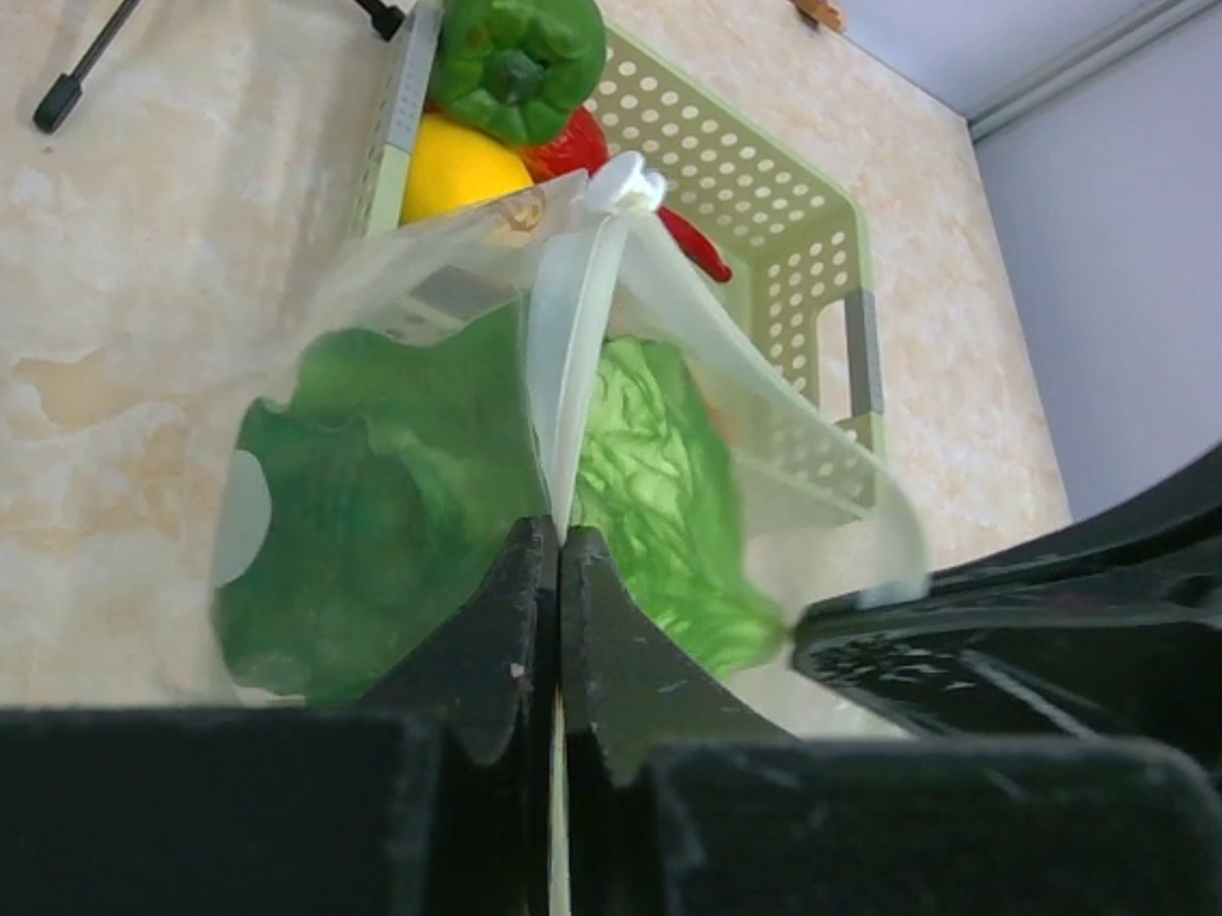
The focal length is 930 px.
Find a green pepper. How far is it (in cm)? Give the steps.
Pixel: (518, 63)
Endpoints: (443, 22), (595, 83)
Size in the image = √((595 - 443)² + (83 - 22)²) = 164 px
True size ≈ 6.7 cm
Distance from the camera = focal length × true size / size in the image = 930 × 6.7 / 164 = 38.0 cm
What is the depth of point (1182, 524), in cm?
19.2
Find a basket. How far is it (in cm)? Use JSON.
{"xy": [779, 218], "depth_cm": 57.0}
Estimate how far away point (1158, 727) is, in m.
0.195
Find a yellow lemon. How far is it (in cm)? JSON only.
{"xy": [468, 171], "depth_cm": 40.0}
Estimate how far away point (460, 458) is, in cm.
17.2
